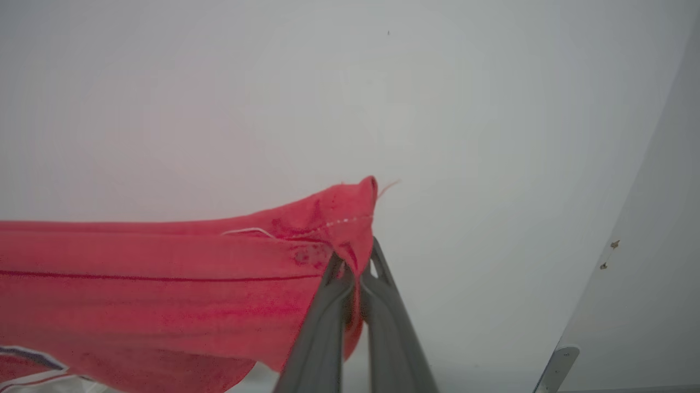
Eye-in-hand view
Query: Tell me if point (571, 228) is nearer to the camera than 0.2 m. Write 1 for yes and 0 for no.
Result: 0
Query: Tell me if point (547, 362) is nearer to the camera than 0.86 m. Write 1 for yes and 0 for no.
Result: 1
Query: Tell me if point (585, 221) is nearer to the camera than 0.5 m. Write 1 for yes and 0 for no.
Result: 1
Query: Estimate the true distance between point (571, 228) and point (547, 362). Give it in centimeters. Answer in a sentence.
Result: The estimated distance from point (547, 362) to point (571, 228) is 22.3 cm.
